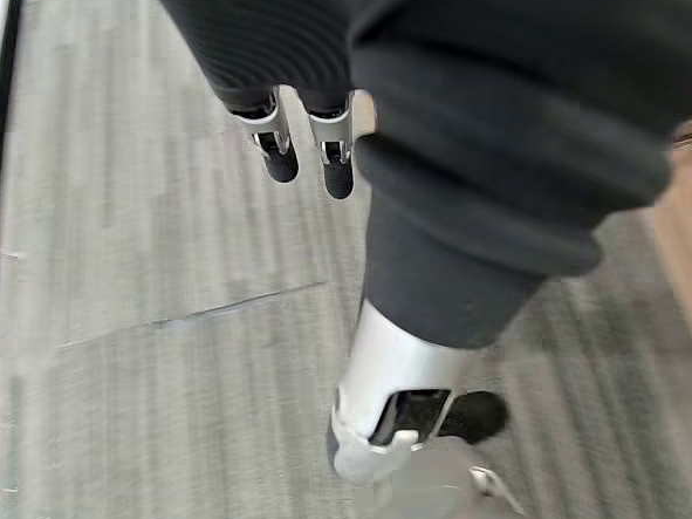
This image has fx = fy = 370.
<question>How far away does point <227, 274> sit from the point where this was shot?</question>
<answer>65.4 cm</answer>
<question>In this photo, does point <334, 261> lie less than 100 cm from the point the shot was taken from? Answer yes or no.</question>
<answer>yes</answer>
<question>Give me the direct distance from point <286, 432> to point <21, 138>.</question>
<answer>86.2 cm</answer>
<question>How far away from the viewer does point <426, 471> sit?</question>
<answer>21.6 cm</answer>
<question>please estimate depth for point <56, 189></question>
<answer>78.4 cm</answer>
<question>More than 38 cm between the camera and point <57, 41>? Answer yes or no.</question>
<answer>yes</answer>
